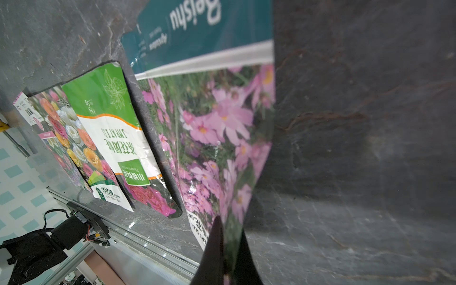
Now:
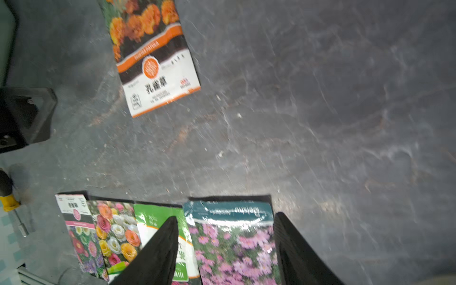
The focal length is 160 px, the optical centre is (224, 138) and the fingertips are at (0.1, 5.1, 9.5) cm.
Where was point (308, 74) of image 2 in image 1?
out of view
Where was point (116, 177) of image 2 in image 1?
[31, 47]
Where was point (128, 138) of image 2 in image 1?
out of view
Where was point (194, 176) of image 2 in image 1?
out of view
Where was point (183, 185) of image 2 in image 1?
[94, 14]
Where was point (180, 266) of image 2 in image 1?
[136, 165]
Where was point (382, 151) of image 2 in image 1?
out of view
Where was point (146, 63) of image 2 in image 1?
out of view
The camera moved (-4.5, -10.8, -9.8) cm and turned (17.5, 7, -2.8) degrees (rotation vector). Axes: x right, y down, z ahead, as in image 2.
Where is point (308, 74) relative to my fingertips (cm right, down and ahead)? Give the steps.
Match in image 1: out of view, so can't triangulate
Depth by eye ≈ 14.3 cm
Right of the camera ≈ 7.6 cm
Down from the camera ≈ -5.3 cm
From the fingertips = (right, down, depth) − fingertips = (7.6, -5.3, 14.3) − (0.1, 5.1, 9.5) = (7.5, -10.4, 4.8) cm
Would the fingertips close on that exact spot? no
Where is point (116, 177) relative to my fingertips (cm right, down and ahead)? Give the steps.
Match in image 1: (31, 47)
Lens distortion: small
Corrected for the turn = (31, 47) rotated by (-17.5, -7, 2.8) degrees = (11, 85)
Shift in x = 11 − 116 = -105 px
Pixels from centre = 11 − 224 = -213 px
Depth = (focal length × move right − pixels from centre × move ahead) / shift = (160 × (-4.5) − (-213) × (-9.8)) / (-105) = (-720 − 2087.4) / (-105) = -2807.4 / (-105) = 26.7 cm
Right of the camera ≈ -18.0 cm
Down from the camera ≈ 6.1 cm
From the fingertips = (right, down, depth) − fingertips = (-18.0, 6.1, 26.7) − (0.1, 5.1, 9.5) = (-18.1, 1.0, 17.2) cm
Would the fingertips close on that exact spot? no
